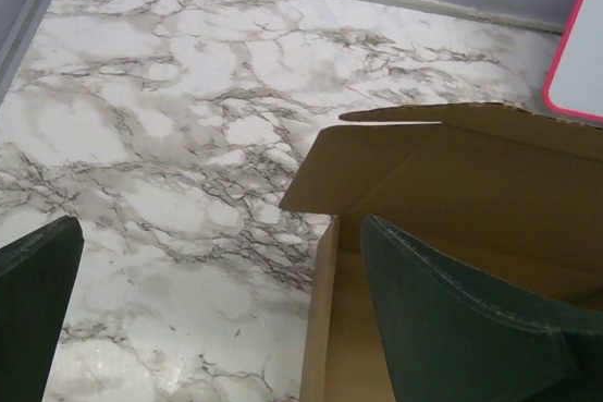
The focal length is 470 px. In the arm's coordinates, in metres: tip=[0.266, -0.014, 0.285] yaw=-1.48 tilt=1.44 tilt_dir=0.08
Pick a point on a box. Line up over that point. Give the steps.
Box: at (483, 163)
Spot straight below the gripper: (194, 373)
Offset right in the image ≈ 0.145 m
Offset up in the image ≈ 0.073 m
Image right, in the arm's axes = (cos(yaw), sin(yaw)) = (cos(-1.48), sin(-1.48)) = (0.091, -0.996)
Image up, in the arm's axes = (-sin(yaw), cos(yaw)) = (0.996, 0.091)
Move = offset right · image right + offset up · image up = 0.145 · (0.091, -0.996) + 0.073 · (0.996, 0.091) = (0.086, -0.138) m
Target = tip + move = (0.266, -0.014) + (0.086, -0.138) = (0.352, -0.152) m
Length of the move = √(0.086² + (-0.138)²) = 0.163 m
Lined up before the move (within 0.02 m)? 0.163 ≥ 0.02, so no
